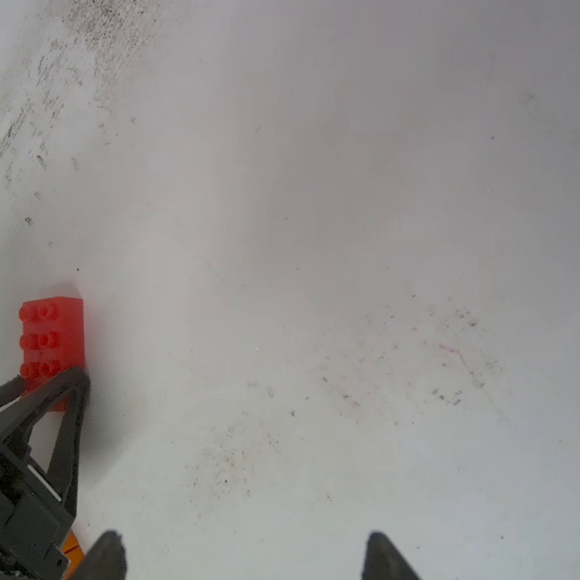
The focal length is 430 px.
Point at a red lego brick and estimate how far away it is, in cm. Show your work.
Pixel: (53, 320)
Opposite edges: (20, 345), (84, 342)
Apparent size = sqrt((84 - 20)**2 + (345 - 342)**2) = 64 px
True size ~ 4.1 cm
Distance from the camera = focal length * true size / apparent size = 430 * 4.1 / 64 = 27.5 cm
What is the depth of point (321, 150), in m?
0.208
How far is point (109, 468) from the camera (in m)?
0.259
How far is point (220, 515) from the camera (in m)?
0.223
